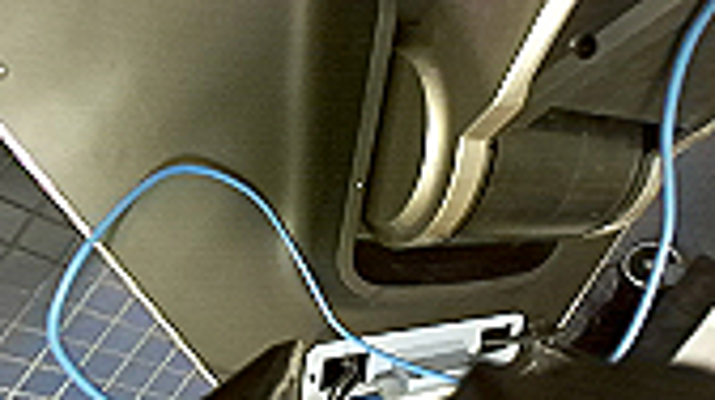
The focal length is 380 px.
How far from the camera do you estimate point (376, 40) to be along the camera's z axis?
0.663ft

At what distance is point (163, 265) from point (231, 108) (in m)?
0.10

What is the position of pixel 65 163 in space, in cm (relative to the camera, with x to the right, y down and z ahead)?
(-14.5, -2.3, 19.2)

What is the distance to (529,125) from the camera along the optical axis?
19.3cm

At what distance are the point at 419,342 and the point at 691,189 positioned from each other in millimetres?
1175

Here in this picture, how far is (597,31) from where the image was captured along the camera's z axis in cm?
15.0

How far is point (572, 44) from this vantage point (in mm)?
154

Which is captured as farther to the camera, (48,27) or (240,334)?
(240,334)

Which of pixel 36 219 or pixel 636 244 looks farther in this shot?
pixel 636 244

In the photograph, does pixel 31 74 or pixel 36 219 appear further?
pixel 36 219

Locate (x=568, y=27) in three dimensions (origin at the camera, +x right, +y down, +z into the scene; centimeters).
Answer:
(8.7, -7.3, 15.1)

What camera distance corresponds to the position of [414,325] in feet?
1.05

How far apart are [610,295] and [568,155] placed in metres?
1.10

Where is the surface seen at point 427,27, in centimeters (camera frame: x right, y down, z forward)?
(4.0, -9.6, 20.0)

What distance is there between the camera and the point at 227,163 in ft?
0.74

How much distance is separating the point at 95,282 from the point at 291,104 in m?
0.46

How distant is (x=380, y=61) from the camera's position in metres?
0.21

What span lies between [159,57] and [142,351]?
53.5cm

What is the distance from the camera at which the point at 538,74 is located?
0.537ft

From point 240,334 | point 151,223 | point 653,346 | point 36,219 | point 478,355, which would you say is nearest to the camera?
point 151,223

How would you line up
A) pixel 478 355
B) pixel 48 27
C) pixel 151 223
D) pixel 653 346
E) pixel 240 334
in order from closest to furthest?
pixel 48 27 → pixel 151 223 → pixel 240 334 → pixel 478 355 → pixel 653 346

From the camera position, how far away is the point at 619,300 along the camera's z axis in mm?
1063

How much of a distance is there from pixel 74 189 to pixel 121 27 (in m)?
0.09
